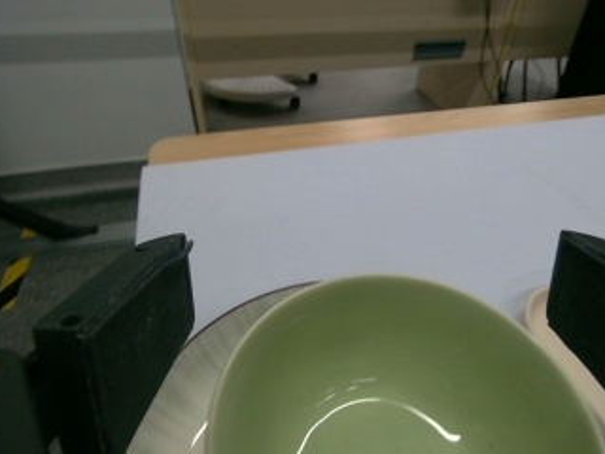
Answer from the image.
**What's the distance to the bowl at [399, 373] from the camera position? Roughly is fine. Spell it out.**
eighteen centimetres

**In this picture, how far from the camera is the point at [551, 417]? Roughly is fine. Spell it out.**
fourteen centimetres

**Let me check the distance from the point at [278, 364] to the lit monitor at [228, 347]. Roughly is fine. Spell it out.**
no lit monitor visible

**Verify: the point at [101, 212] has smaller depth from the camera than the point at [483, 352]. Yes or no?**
no

